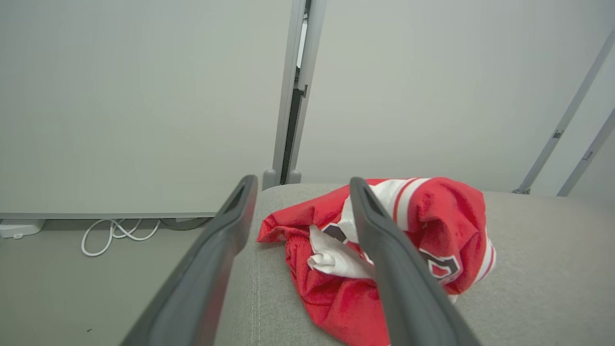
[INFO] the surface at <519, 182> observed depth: 39 inches.
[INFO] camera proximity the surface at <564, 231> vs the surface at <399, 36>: The surface at <564, 231>.
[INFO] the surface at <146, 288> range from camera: 23 inches.
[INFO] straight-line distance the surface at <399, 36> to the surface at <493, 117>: 19 inches.
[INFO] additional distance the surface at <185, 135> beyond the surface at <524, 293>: 14 inches.
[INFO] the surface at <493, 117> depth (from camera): 31 inches.
